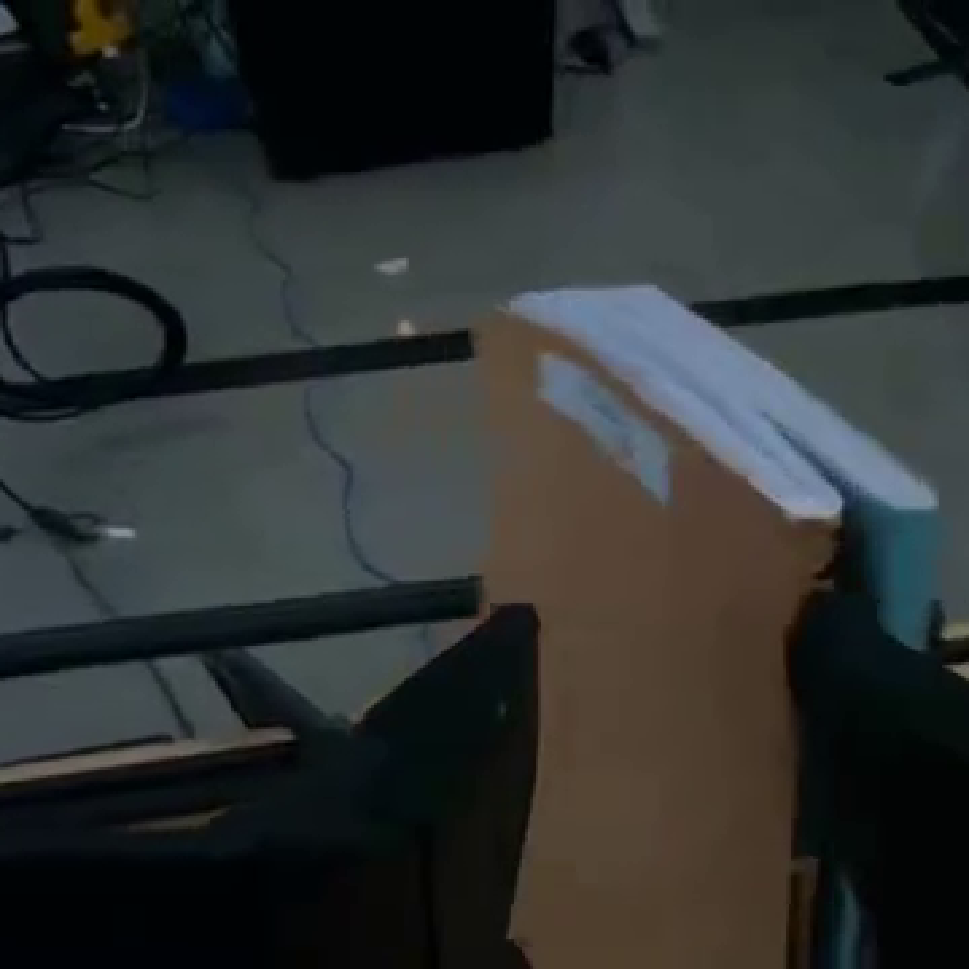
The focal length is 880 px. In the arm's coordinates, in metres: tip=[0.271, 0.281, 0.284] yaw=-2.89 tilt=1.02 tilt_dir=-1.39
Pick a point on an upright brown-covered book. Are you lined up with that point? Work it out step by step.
Upright brown-covered book: pixel (655, 593)
Spot straight below the gripper: (632, 730)
Gap right in the picture ≈ 0.001 m
Gap up in the picture ≈ 0.013 m
Picture right, in the arm's axes = (cos(yaw), sin(yaw)) = (cos(-2.89), sin(-2.89)) = (-0.969, -0.249)
Picture up, in the arm's axes = (-sin(yaw), cos(yaw)) = (0.249, -0.969)
Move = gap right · picture right + gap up · picture up = 0.001 · (-0.969, -0.249) + 0.013 · (0.249, -0.969) = (0.002, -0.013) m
Target = tip + move = (0.271, 0.281) + (0.002, -0.013) = (0.273, 0.268) m
Length of the move = √(0.002² + (-0.013)²) = 0.013 m
Lined up (within 0.02 m)? 0.013 < 0.02, so yes
